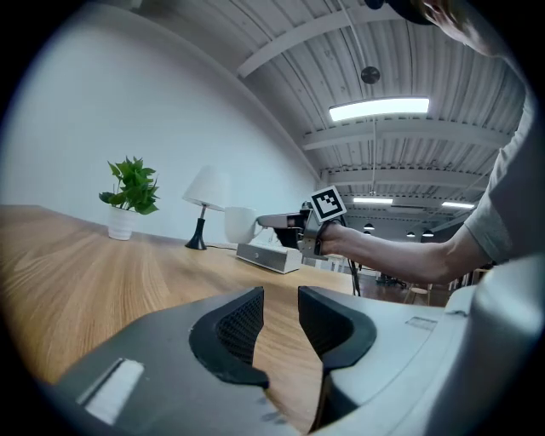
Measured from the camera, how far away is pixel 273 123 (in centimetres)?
184.4

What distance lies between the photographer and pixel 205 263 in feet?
1.155

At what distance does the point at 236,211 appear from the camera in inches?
11.23

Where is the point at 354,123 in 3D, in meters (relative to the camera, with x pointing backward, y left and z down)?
(-1.872, -1.515, -1.817)

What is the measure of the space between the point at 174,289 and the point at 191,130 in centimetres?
139.1

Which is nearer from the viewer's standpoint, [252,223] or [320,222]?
[320,222]

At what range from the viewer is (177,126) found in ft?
2.796

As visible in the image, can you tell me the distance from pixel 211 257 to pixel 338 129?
9.314 ft

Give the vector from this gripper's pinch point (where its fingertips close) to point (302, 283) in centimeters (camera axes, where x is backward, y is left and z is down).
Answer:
(-23.8, -7.4, 13.5)

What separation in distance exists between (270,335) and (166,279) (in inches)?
8.32

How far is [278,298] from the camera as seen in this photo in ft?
0.776

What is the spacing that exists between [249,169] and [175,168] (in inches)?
34.07

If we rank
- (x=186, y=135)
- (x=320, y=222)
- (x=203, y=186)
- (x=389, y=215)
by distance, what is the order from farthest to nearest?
(x=389, y=215), (x=186, y=135), (x=203, y=186), (x=320, y=222)

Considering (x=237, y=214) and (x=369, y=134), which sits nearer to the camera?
(x=237, y=214)

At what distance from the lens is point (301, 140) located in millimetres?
2399

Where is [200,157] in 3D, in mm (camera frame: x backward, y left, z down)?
(-1079, 719, -599)

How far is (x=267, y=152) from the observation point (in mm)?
1790

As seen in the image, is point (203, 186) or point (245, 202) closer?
point (203, 186)

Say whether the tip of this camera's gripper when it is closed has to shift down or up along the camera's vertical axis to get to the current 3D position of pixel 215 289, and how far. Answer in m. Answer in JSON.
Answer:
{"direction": "down", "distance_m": 0.083}

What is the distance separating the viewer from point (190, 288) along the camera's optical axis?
19.3cm

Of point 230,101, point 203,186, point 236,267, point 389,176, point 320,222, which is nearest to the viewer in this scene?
point 320,222

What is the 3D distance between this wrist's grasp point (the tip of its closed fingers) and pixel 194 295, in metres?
0.172

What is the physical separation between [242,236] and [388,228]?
5.166 m

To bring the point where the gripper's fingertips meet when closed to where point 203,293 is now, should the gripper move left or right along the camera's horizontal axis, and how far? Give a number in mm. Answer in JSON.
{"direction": "left", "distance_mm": 133}

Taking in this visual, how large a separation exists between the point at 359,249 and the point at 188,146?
1.427 m

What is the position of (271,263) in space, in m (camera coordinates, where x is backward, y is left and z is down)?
(-0.426, 0.012, 0.154)

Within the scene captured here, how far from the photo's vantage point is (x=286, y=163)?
7.149 feet
